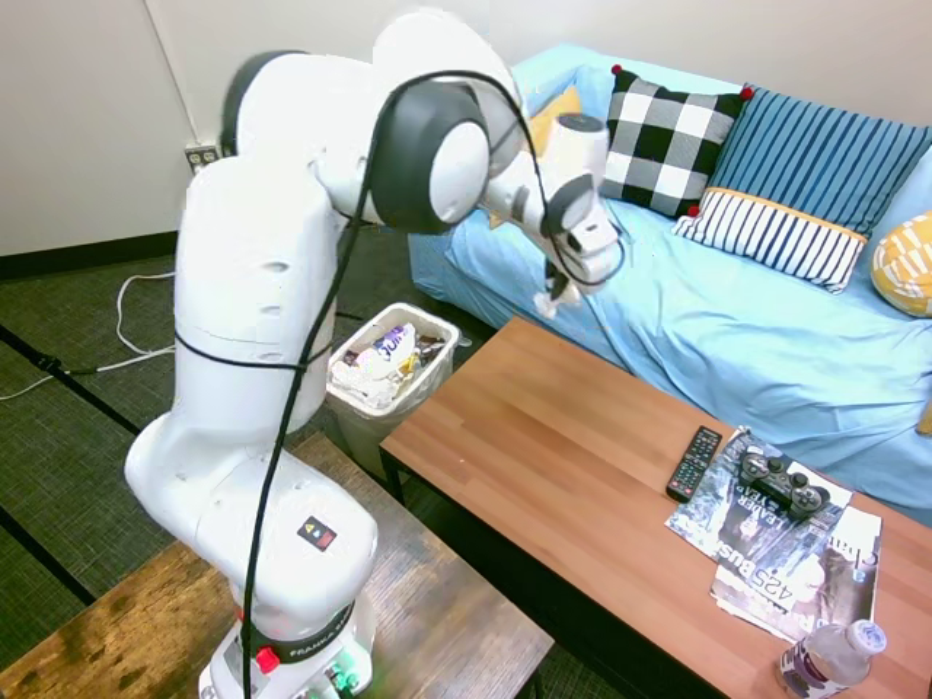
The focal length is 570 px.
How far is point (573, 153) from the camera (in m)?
0.75
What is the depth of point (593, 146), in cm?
76.2
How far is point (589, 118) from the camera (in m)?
0.78
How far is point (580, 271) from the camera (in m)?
0.91
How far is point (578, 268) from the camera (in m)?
0.91
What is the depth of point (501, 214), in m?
0.80
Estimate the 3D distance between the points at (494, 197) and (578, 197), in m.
0.12
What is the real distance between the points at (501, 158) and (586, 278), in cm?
39.0
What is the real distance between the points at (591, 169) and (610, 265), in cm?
16.1
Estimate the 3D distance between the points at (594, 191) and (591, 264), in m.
0.12
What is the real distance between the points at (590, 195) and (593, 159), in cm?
4.9
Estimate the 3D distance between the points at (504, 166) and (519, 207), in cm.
19.9
